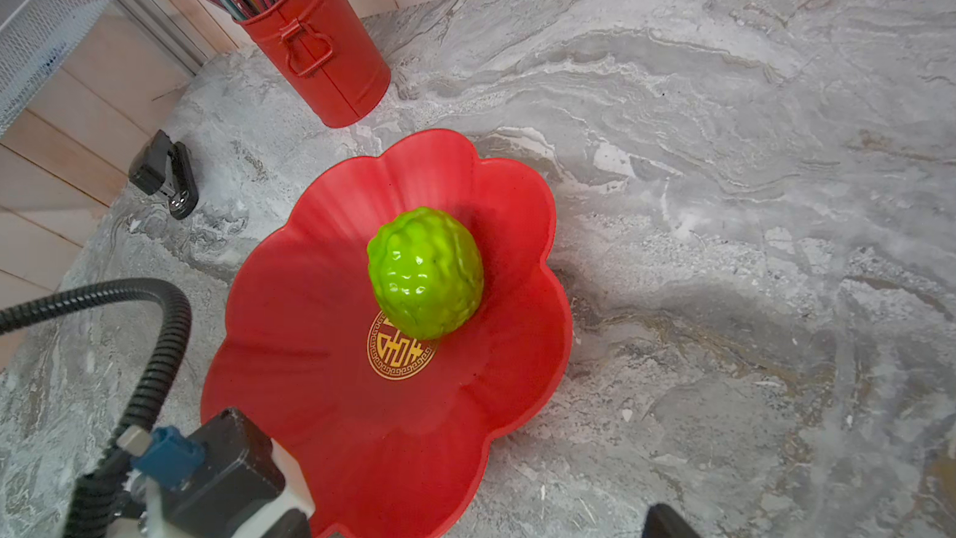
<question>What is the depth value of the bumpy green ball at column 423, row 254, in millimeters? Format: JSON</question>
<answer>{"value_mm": 227}</answer>
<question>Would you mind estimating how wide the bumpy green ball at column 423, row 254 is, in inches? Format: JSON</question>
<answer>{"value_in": 2.6}</answer>
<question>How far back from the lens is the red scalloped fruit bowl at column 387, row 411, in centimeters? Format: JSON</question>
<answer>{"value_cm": 27.3}</answer>
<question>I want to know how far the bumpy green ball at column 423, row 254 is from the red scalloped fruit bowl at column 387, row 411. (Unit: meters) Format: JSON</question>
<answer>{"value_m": 0.107}</answer>
